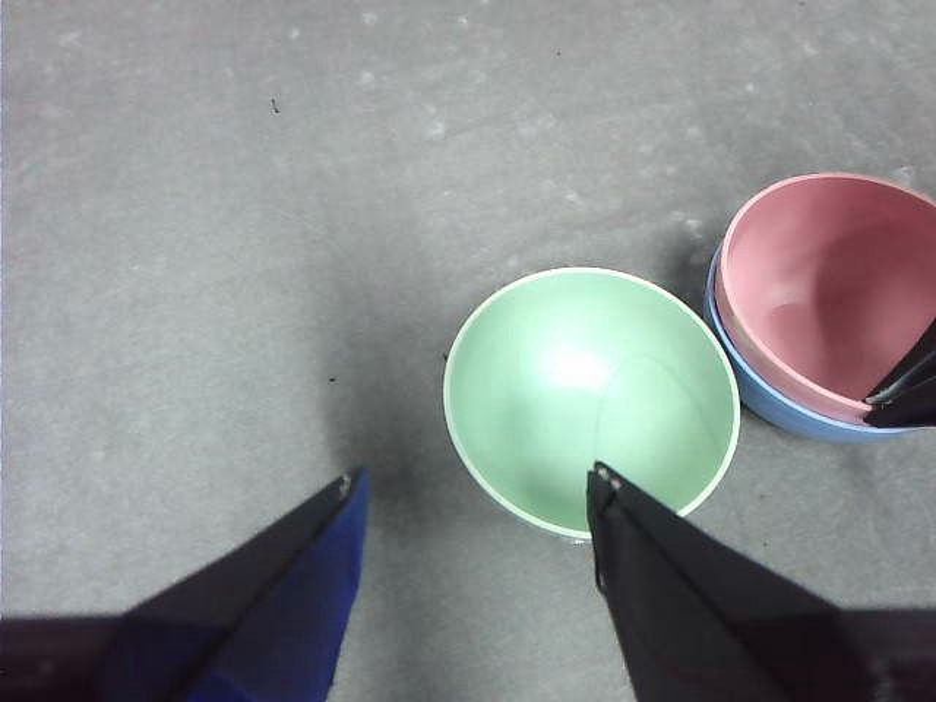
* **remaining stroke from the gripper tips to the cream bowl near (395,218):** Cream bowl not found.
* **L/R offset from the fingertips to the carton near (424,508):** Can't see any carton.
